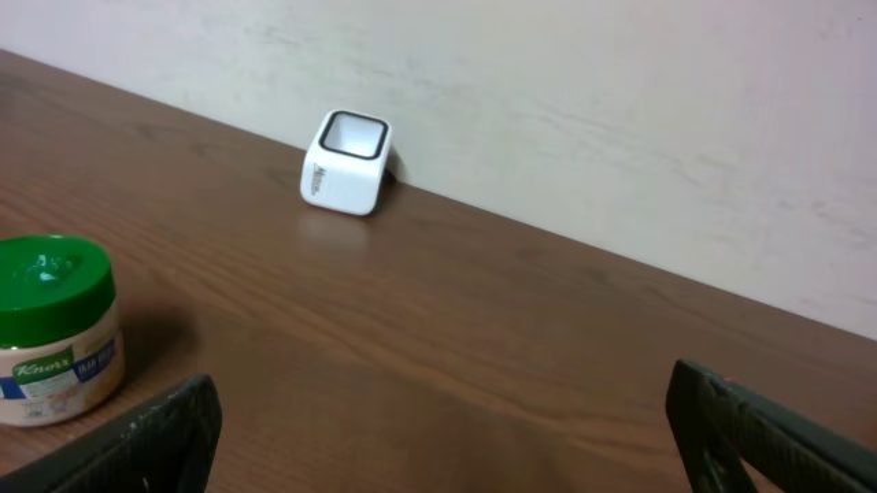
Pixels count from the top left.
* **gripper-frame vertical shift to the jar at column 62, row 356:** down 68 millimetres
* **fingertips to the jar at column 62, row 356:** 219 millimetres
